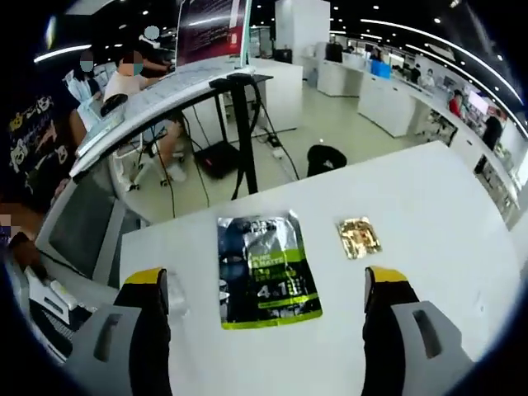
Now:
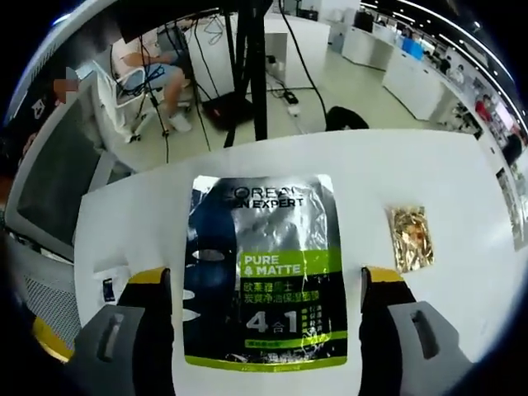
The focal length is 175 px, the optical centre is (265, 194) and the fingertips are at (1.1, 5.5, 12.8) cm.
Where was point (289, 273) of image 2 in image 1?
[277, 263]
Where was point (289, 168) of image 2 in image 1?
[273, 208]
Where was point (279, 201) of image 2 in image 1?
[267, 227]
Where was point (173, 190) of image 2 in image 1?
[201, 227]
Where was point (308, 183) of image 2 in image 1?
[283, 215]
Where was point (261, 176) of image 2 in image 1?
[255, 215]
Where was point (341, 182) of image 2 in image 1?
[305, 213]
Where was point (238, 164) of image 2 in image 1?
[241, 209]
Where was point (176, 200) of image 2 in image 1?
[207, 232]
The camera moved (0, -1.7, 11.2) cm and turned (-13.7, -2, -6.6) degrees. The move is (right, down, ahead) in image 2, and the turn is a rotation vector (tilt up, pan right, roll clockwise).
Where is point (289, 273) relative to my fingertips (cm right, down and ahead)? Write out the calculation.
Same point in image 1: (277, 263)
Lens distortion: small
Without the rotation = (277, 263) rotated by (13.7, 2, 6.6) degrees = (277, 219)
Parallax in y = 219 - 273 = -54 px
Pixels from centre = 219 - 194 = 25 px
Depth = (focal length · move down - pixels from centre · move ahead) / parallax = (175 · (-1.7) - 25 · 11.2) / (-54) = (-297.5 - 280) / (-54) = -577.5 / (-54) = 10.7 cm
Right of the camera ≈ 1.6 cm
Down from the camera ≈ 5.2 cm
Offset = (right, down, depth) - fingertips = (1.6, 5.2, 10.7) - (1.1, 5.5, 12.8) = (0.5, -0.3, -2.1) cm
Would the fingertips close on that exact spot? yes
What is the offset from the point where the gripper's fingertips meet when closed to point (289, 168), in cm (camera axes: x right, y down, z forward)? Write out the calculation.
Same point in image 1: (273, 208)
Lens distortion: too large to triangulate
Depth ≈ 14.9 cm
Right of the camera = (x - centre x) · depth / focal length = (289 - 265) · 14.9 / 175 = 2.0 cm
Down from the camera = (y - centre y) · depth / focal length = (168 - 194) · 14.9 / 175 = -2.2 cm
Offset = (right, down, depth) - fingertips = (2.0, -2.2, 14.9) - (1.1, 5.5, 12.8) = (0.9, -7.7, 2.1) cm
Would the fingertips close on that exact spot? no
